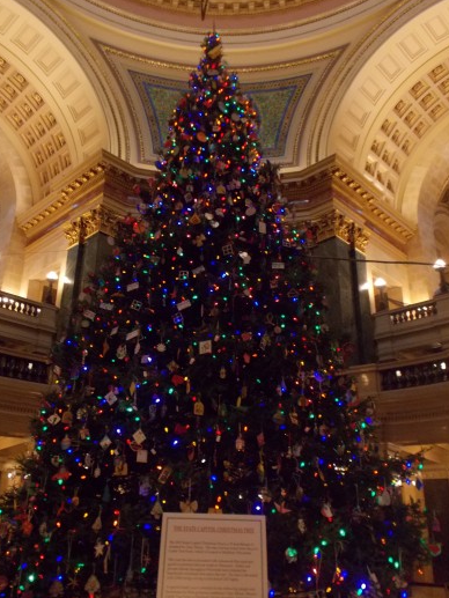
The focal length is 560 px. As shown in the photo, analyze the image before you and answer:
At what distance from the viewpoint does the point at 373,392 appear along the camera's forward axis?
42.4ft

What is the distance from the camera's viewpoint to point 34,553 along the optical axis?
505 cm

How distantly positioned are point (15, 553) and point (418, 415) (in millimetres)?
9217

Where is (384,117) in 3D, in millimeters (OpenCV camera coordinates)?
(5346, -6064, 18713)

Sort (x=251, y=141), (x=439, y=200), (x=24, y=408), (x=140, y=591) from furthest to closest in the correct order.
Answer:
(x=439, y=200) → (x=24, y=408) → (x=251, y=141) → (x=140, y=591)

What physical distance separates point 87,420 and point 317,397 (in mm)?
2386

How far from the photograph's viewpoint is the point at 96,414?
5.64 m

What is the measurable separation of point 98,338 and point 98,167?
437 inches

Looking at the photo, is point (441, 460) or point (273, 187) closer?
point (273, 187)

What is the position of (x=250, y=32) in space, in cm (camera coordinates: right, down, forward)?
(86, -885, 1855)

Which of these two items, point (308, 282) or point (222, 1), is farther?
point (222, 1)

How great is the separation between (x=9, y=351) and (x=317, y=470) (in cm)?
865

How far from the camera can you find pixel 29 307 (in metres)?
15.3

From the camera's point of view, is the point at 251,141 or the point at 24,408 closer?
the point at 251,141

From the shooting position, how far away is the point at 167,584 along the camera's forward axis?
13.0 ft

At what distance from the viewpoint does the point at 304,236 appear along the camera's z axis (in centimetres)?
707

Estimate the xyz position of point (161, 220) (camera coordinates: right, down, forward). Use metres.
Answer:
(-0.77, -0.96, 6.83)

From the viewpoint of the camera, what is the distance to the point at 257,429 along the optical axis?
5651mm

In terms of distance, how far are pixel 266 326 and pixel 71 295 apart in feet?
34.9

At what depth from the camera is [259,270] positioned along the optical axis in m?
6.52

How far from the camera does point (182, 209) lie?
6.77m

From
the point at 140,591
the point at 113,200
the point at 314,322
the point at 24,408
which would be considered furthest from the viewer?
the point at 113,200

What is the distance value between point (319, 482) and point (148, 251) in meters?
3.19
